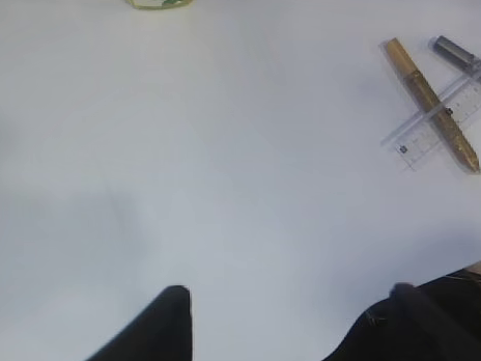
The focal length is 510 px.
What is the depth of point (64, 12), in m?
0.404
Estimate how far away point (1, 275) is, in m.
0.367
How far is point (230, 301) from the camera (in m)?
0.380
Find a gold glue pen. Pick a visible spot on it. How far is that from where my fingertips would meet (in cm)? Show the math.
Where the fingertips would meet: pixel (289, 319), depth ≈ 12.0 cm
Gold glue pen: pixel (417, 83), depth ≈ 41.4 cm
Ahead = object depth - fingertip depth = 41.4 - 12.0 = 29.4 cm
Right of the fingertips ≈ 10.9 cm
Down from the fingertips ≈ -11.4 cm
Straight-line distance = √(ahead² + right² + down²) = √(29.4² + 10.9² + (-11.4)²) = 33.4 cm
